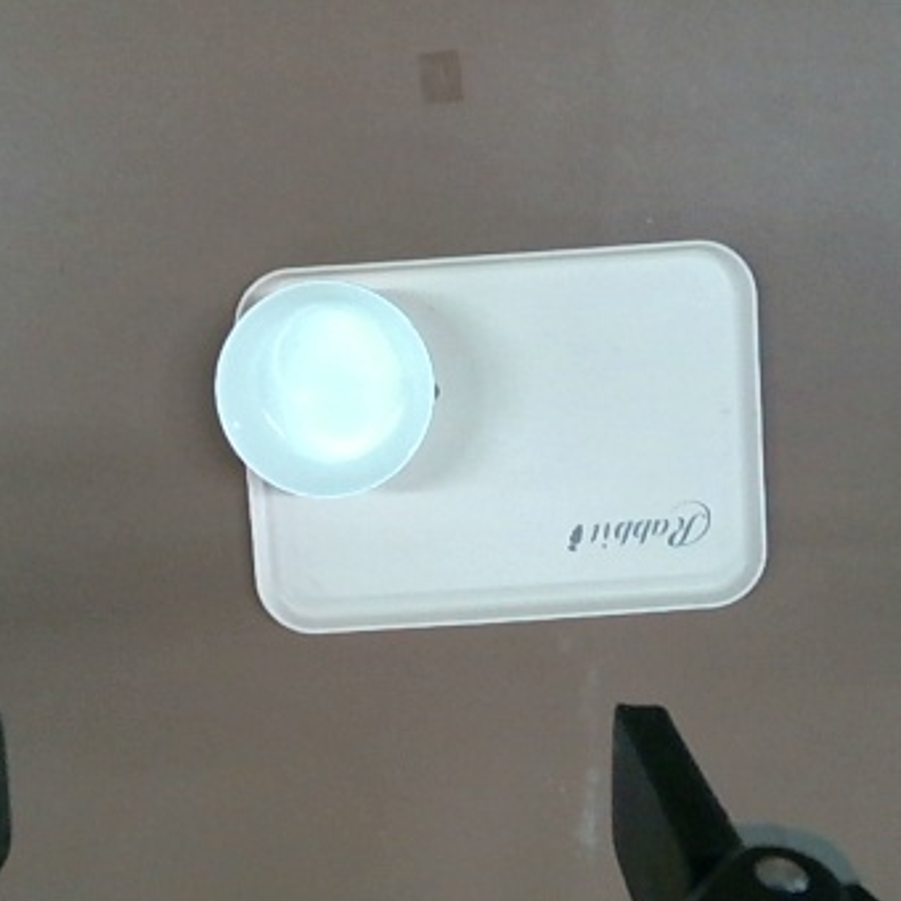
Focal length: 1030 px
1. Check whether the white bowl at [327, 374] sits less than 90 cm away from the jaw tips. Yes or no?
yes
